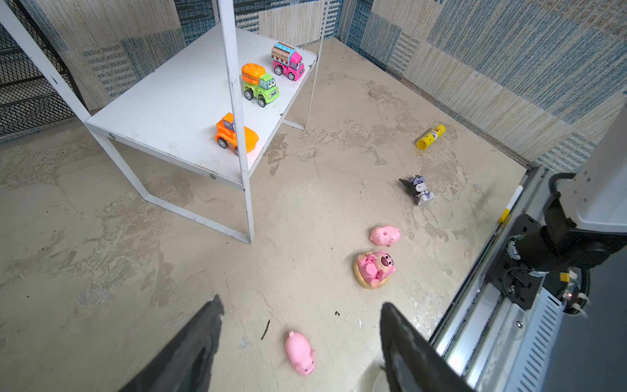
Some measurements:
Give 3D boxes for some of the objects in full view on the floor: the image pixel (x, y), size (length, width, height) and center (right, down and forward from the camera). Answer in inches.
- pink bear toy: [371, 270]; [2.3, 1.8, 1.5]; [3.8, 4.4, 14.2] in
- pink bear toy: [388, 235]; [1.9, 1.0, 1.2]; [4.9, 2.7, 15.8] in

